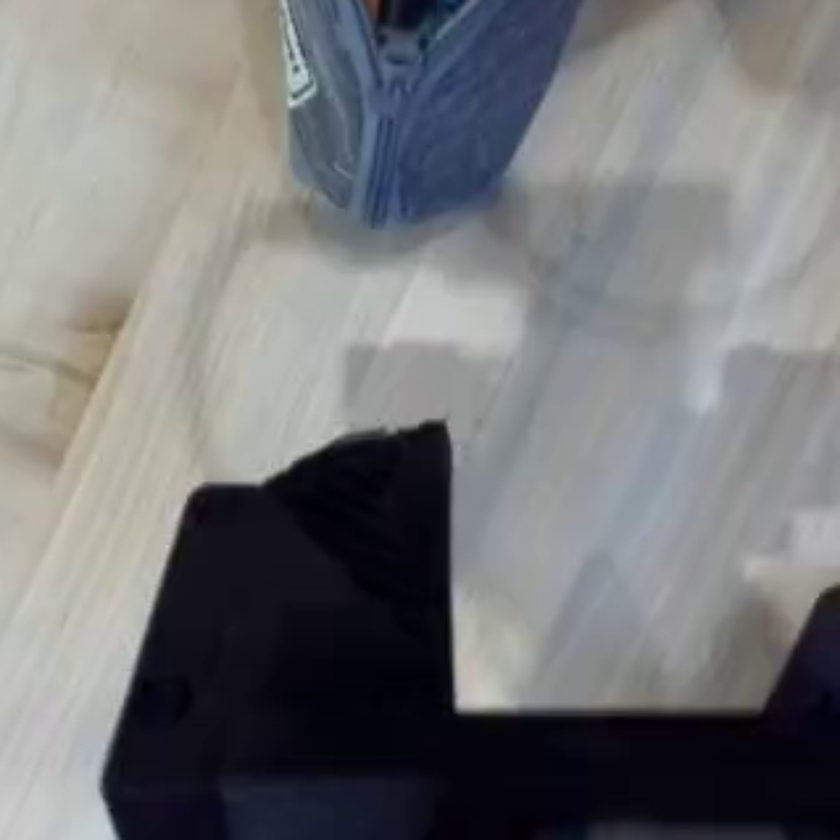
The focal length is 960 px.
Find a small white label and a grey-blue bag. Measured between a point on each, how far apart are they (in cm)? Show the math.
Small white label: at (298, 77), depth ≈ 31.5 cm
Grey-blue bag: at (412, 106), depth ≈ 28.0 cm
Gap across the image ≈ 4.3 cm
Depth gap = 31.5 − 28.0 = 3.5 cm
Straight-line distance = √(gap across the image² + depth gap²) = √(4.3² + 3.5²) = 5.5 cm
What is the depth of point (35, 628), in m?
0.373
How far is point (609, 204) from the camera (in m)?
0.361
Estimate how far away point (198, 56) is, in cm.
35.8
